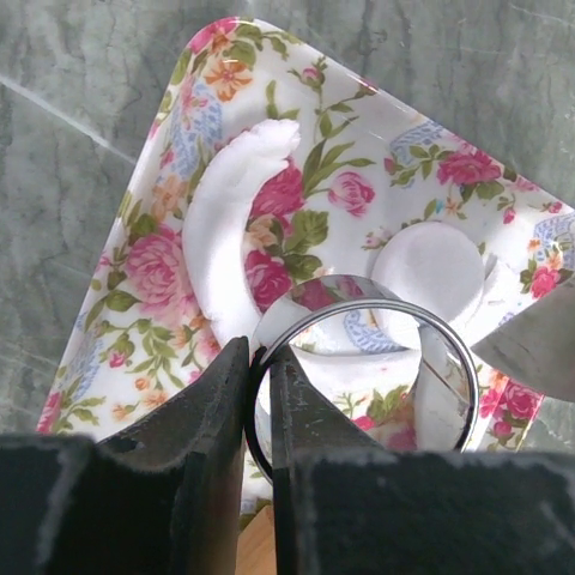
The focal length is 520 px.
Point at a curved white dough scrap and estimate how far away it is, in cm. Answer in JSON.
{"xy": [246, 164], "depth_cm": 17.4}
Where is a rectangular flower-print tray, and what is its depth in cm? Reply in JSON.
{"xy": [382, 174], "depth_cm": 20.6}
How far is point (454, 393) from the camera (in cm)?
14.3
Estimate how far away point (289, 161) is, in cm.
19.1
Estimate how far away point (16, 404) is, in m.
0.179
